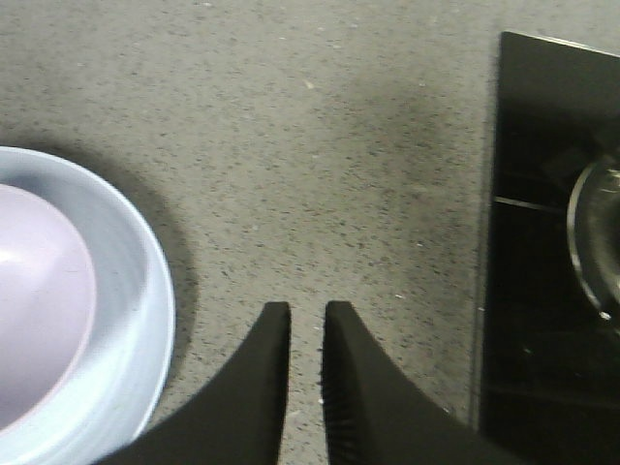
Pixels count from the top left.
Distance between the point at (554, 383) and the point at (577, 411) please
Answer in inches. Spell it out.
One inch
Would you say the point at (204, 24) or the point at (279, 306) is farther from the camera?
The point at (204, 24)
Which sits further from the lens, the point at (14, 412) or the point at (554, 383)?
The point at (554, 383)
